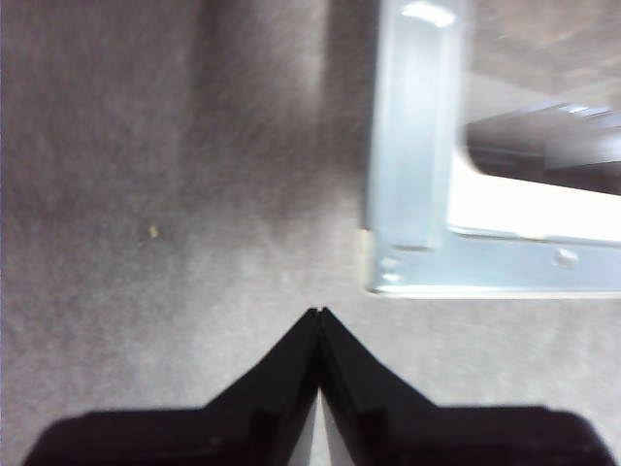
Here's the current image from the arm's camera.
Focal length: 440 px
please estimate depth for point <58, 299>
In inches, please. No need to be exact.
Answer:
Close to 6 inches.
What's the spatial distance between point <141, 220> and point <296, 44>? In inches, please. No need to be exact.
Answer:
I get 3 inches.
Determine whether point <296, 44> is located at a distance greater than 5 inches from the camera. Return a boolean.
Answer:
True
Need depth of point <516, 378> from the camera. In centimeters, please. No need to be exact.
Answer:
Approximately 24 centimeters.
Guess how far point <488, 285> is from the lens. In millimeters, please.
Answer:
I'd estimate 145 millimeters.
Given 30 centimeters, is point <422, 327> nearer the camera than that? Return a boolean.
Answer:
True
